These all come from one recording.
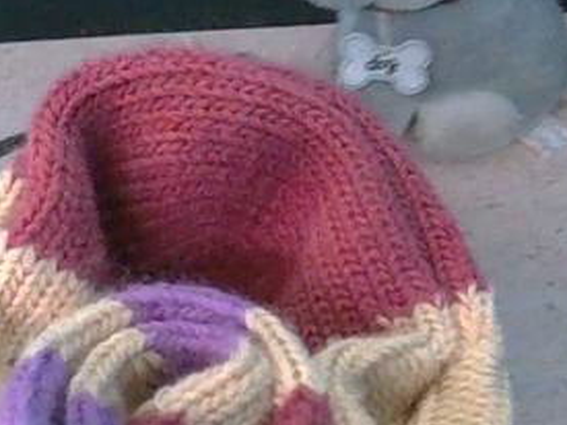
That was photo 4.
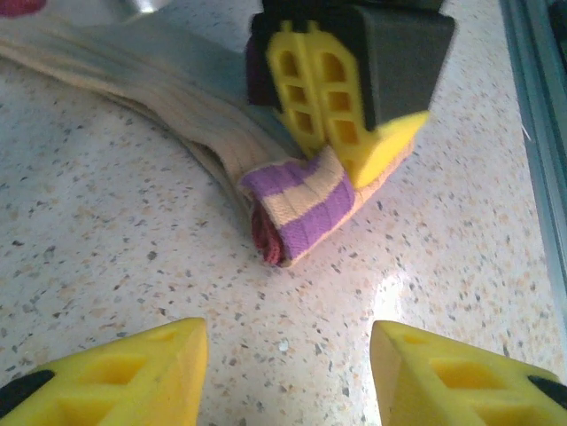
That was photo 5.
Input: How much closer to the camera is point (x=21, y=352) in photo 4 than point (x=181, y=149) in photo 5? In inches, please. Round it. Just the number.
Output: 4
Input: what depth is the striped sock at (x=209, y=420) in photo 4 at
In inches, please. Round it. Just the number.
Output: 3
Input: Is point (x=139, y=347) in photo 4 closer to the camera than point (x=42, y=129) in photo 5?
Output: Yes
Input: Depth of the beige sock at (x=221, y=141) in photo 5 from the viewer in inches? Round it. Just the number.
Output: 7
